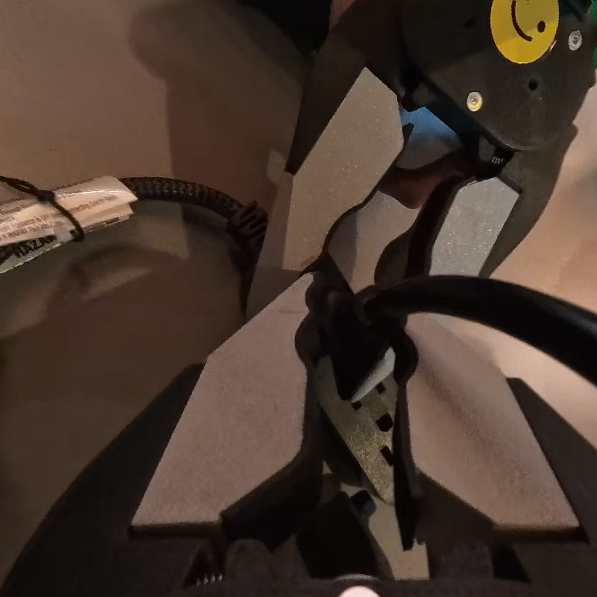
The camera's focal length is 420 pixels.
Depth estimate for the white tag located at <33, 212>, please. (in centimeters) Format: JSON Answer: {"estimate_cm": 14.8}
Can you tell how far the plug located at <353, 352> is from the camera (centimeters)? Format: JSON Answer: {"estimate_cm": 15.7}
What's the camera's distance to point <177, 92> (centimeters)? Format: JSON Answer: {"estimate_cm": 20.4}
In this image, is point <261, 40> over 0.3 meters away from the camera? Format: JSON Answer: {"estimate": false}
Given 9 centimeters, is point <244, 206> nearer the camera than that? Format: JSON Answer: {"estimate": false}
